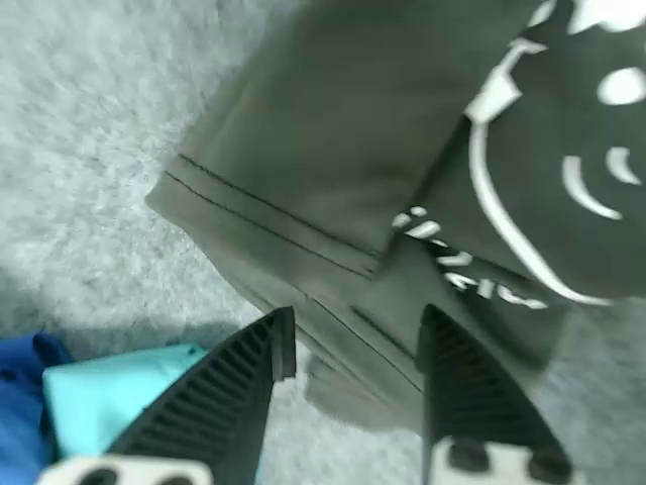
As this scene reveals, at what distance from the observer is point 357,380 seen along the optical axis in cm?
18.2

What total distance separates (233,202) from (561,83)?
0.387 ft

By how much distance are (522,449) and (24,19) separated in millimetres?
193

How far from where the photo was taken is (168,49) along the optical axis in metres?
0.15

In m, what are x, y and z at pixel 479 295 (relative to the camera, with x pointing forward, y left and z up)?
(0.168, -0.059, -0.019)

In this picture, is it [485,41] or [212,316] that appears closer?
[485,41]

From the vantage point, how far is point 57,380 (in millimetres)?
168

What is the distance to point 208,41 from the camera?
6.02 inches

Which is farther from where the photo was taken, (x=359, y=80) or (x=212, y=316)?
(x=212, y=316)

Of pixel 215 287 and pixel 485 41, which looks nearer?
pixel 485 41

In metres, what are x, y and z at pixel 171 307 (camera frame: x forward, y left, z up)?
(0.180, 0.059, -0.025)

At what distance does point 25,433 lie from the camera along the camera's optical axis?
155 millimetres

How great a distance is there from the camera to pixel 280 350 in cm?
12.2

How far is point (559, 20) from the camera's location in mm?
143

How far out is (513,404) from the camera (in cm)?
8.9

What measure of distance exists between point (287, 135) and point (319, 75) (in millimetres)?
22

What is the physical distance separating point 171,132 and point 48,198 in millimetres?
55

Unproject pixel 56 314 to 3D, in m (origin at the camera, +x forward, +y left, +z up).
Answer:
(0.185, 0.107, -0.029)

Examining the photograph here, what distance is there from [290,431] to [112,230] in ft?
0.36

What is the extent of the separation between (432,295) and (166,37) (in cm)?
12.8

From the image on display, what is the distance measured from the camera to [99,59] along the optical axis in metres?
0.16
